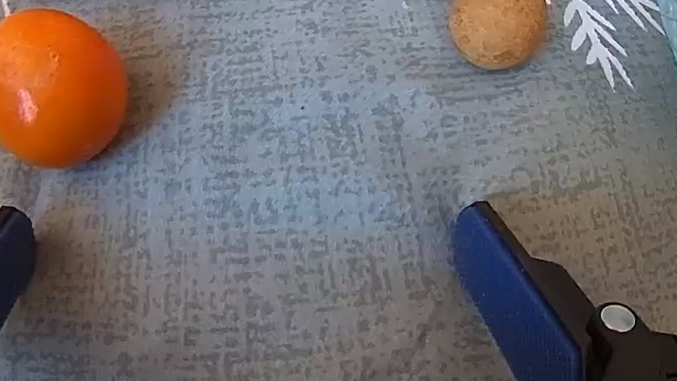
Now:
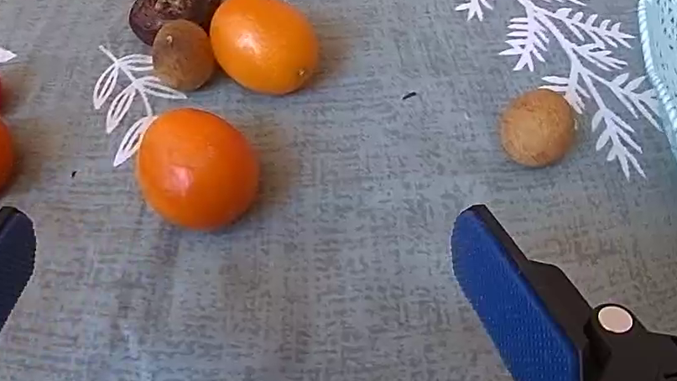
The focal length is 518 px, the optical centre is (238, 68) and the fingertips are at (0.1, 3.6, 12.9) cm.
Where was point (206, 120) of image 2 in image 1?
[57, 22]
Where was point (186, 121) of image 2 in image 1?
[29, 25]
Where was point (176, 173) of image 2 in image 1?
[16, 95]
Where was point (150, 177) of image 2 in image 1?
out of view
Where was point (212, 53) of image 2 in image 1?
out of view
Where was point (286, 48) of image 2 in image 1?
out of view
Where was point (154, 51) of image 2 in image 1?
out of view
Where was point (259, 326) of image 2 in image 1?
[136, 297]
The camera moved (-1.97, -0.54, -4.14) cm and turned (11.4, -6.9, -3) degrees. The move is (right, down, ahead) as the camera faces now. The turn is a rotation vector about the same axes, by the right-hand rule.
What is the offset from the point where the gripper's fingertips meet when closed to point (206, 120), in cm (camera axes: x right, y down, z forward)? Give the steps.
In image 1: (57, 22)
Lens distortion: too large to triangulate
Estimated depth ≈ 16.3 cm
Right of the camera = (x - centre x) × depth / focal length = (206 - 238) × 16.3 / 518 = -1.0 cm
Down from the camera = (y - centre y) × depth / focal length = (120 - 68) × 16.3 / 518 = 1.6 cm
Offset = (right, down, depth) - fingertips = (-1.0, 1.6, 16.3) - (0.1, 3.6, 12.9) = (-1.1, -2.0, 3.4) cm
Is that point where the fingertips would close? no
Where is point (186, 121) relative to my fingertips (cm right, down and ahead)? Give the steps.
In image 1: (29, 25)
Lens distortion: too large to triangulate
Estimated depth ≈ 16.2 cm
Right of the camera = (x - centre x) × depth / focal length = (186 - 238) × 16.2 / 518 = -1.6 cm
Down from the camera = (y - centre y) × depth / focal length = (121 - 68) × 16.2 / 518 = 1.7 cm
Offset = (right, down, depth) - fingertips = (-1.6, 1.7, 16.2) - (0.1, 3.6, 12.9) = (-1.7, -1.9, 3.3) cm
Is that point where the fingertips would close? no
